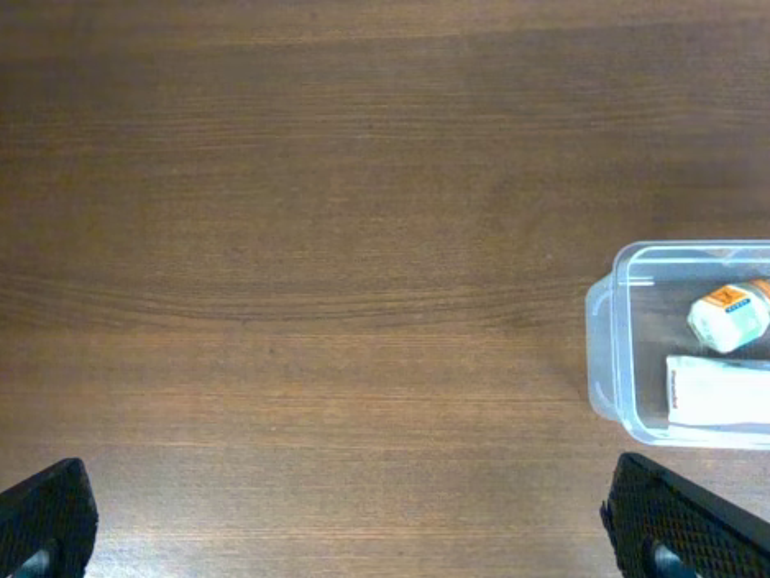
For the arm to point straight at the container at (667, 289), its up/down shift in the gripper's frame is 11.8 cm down.
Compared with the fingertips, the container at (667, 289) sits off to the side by 25.9 cm to the right.
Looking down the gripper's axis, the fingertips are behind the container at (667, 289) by 33.1 cm.
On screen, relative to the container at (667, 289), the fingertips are lower.
